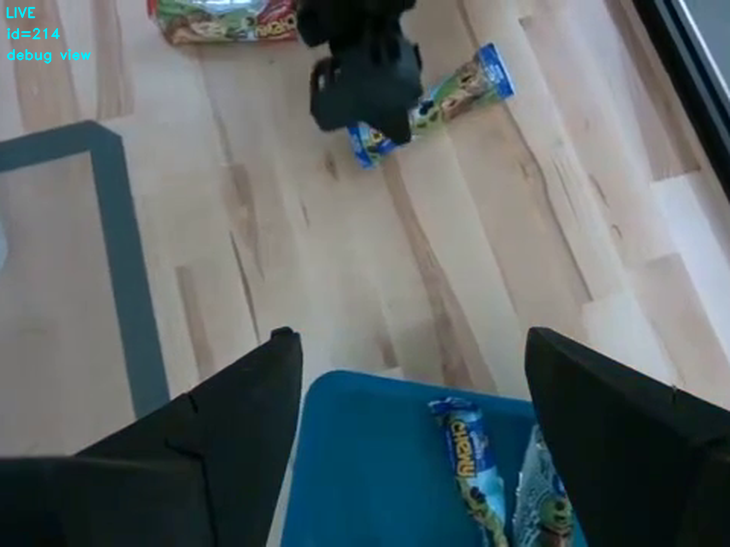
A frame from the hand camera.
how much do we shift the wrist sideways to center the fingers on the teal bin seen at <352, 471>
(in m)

0.028 to the left

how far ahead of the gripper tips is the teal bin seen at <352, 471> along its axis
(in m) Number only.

0.159

